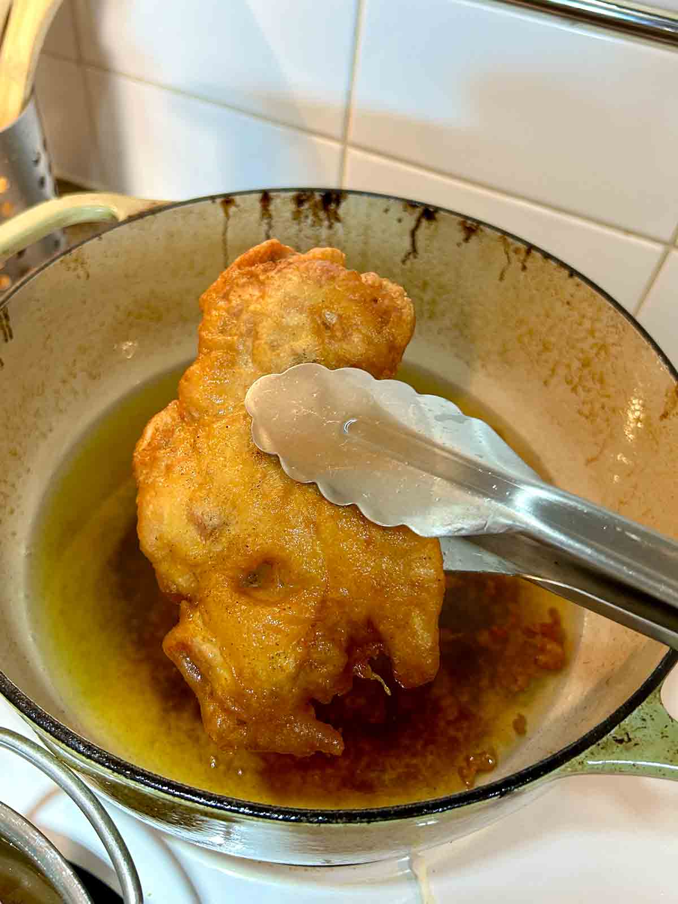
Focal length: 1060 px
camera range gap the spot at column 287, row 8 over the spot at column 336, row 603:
0.100 m
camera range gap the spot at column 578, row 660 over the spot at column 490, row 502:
0.066 m
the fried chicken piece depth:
0.330 m
